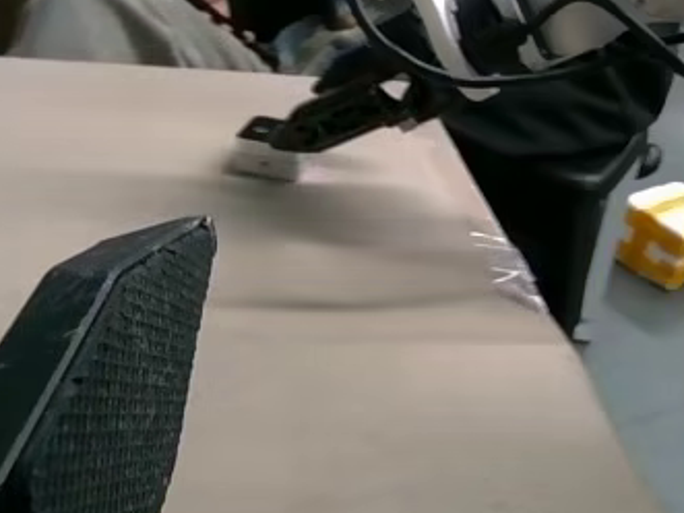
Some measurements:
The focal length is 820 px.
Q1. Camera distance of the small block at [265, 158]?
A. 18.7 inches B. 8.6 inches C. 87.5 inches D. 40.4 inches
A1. A

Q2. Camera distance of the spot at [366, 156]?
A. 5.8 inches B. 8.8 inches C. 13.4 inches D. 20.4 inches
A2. D

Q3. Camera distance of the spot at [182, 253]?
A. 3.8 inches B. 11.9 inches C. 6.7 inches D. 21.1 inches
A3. A

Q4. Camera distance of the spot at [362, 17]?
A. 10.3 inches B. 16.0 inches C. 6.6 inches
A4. B

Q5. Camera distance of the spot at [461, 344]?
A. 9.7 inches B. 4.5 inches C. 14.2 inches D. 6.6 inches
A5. C

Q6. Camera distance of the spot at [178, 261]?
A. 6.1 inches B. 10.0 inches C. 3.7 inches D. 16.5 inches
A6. C

